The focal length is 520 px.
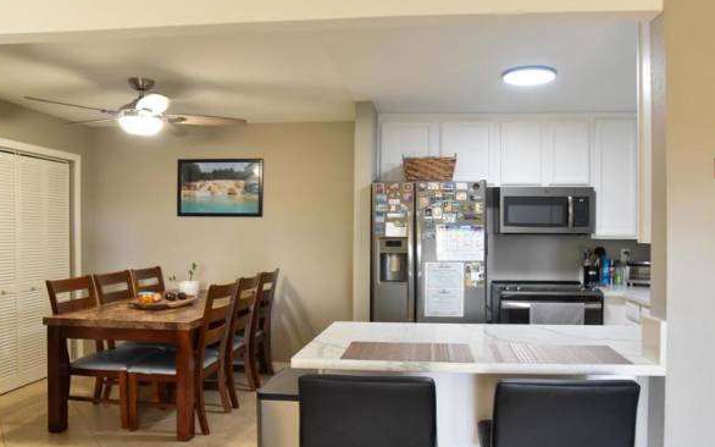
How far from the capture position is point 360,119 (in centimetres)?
402

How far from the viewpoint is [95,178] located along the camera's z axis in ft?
16.6

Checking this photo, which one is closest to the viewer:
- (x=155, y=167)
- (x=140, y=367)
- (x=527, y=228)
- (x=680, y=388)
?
(x=680, y=388)

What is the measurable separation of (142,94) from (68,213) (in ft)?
6.00

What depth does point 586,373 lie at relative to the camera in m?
1.75

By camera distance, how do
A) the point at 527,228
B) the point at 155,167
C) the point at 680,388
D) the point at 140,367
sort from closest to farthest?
the point at 680,388
the point at 140,367
the point at 527,228
the point at 155,167

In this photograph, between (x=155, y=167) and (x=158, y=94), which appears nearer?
(x=158, y=94)

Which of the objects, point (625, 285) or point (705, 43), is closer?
point (705, 43)

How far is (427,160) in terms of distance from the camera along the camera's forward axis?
3894 mm

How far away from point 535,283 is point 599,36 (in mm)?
2183

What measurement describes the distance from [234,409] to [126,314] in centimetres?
103

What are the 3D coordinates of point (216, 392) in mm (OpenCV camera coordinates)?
(-1142, 1372, 4156)

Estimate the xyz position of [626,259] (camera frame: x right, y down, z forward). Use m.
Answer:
(2.26, 0.31, 4.35)

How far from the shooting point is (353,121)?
4.80 meters

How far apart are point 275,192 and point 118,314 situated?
191 cm

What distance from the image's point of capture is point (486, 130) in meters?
4.21

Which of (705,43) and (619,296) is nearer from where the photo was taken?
(705,43)

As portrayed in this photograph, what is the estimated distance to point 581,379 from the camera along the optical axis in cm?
179

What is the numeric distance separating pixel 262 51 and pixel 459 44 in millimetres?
1095

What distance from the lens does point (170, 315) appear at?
3318mm

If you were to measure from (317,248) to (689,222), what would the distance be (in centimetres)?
341

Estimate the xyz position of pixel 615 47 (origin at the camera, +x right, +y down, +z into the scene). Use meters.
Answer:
(1.38, -0.94, 2.84)

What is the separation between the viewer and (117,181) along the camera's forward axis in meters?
5.03
